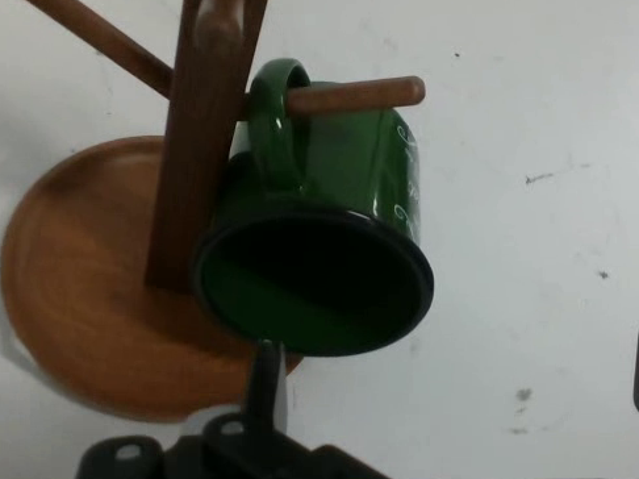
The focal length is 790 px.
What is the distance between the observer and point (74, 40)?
44.3cm

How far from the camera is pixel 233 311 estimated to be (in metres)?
0.318

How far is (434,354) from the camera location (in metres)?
0.407

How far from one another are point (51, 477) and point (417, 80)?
0.697 ft

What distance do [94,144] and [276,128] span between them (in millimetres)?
180

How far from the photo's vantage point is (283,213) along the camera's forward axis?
0.264 metres

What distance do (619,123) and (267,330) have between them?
1.089 feet

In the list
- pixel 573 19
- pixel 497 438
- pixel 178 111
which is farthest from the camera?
pixel 573 19

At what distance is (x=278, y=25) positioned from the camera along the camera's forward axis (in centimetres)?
49.9

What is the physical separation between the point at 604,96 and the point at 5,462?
43.5 centimetres

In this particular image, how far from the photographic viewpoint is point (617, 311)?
1.490 feet

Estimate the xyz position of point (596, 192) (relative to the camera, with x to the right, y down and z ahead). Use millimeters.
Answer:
(173, -29, 499)

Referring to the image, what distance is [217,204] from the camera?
0.960ft

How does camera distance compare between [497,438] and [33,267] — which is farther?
[497,438]

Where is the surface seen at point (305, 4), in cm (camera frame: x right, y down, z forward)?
(-0.9, -15.0, 51.5)

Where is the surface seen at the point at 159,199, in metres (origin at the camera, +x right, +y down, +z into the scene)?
(-0.061, -0.015, 0.304)

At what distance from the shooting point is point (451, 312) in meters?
0.423

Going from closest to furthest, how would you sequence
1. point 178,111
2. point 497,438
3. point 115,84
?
point 178,111 → point 497,438 → point 115,84

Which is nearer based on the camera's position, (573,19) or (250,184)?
(250,184)

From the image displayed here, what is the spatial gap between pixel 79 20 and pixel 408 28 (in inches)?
12.65

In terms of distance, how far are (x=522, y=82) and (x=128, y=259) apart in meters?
0.300

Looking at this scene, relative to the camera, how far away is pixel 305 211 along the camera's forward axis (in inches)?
10.32
